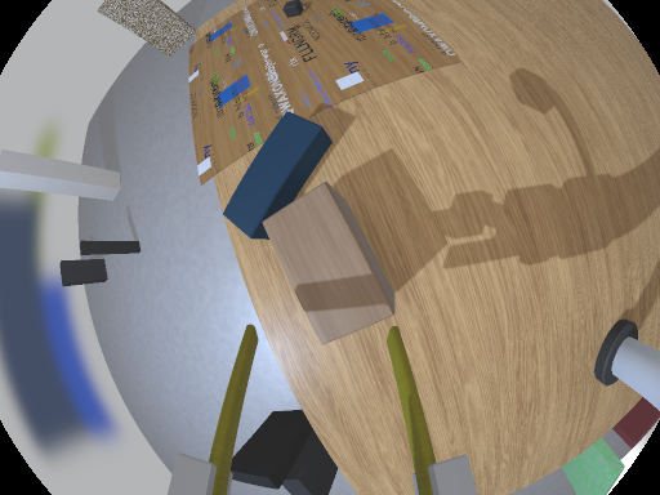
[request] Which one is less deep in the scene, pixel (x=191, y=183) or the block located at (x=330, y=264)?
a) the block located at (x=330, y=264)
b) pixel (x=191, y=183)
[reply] a
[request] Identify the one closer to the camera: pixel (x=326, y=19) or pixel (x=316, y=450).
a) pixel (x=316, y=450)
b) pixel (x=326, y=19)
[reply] b
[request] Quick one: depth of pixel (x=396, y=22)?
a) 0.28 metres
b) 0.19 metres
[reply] b
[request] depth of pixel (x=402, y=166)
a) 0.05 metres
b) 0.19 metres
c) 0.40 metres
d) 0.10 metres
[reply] b
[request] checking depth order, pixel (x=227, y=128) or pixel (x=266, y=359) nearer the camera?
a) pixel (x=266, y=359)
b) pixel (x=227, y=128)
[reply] b
